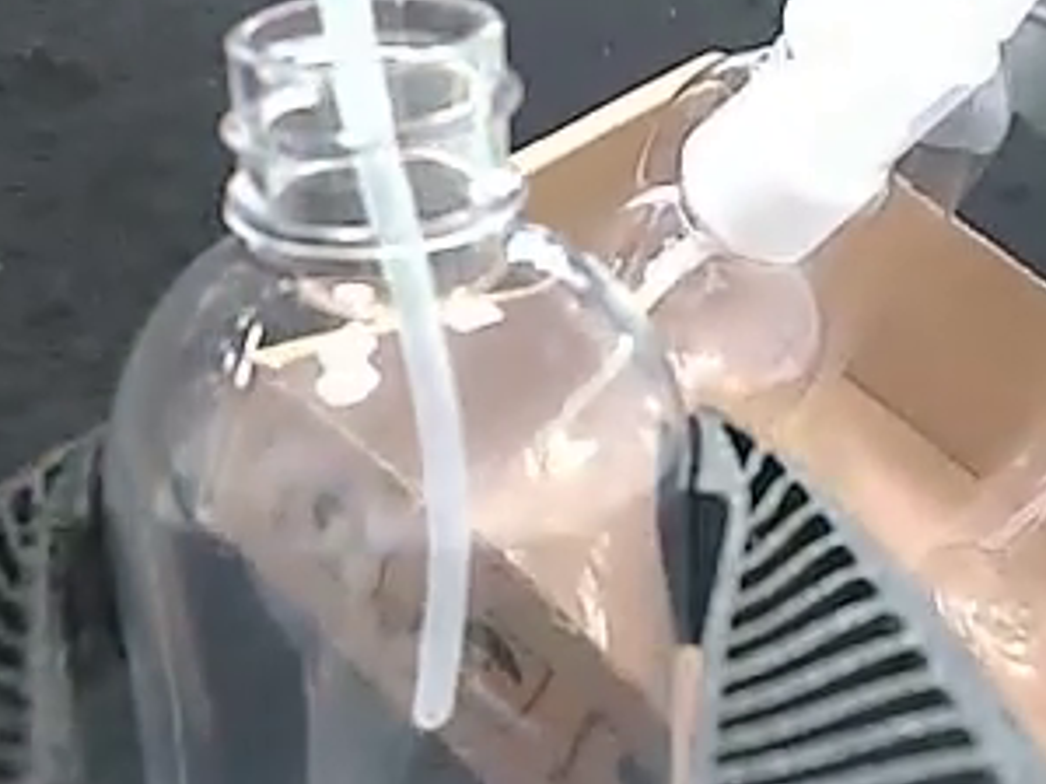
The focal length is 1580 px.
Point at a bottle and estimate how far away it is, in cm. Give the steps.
Pixel: (257, 575)
Opposite edges: (113, 528), (655, 528)
Apparent span = 655 - 113 = 542 px
Actual span ≈ 4.0 cm
Distance from the camera = focal length · actual span / apparent span = 1580 · 4.0 / 542 = 11.7 cm
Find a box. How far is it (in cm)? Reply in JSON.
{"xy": [970, 344], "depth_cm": 32.5}
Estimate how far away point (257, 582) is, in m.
0.11
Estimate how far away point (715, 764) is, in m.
0.09
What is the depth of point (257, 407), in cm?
11.0
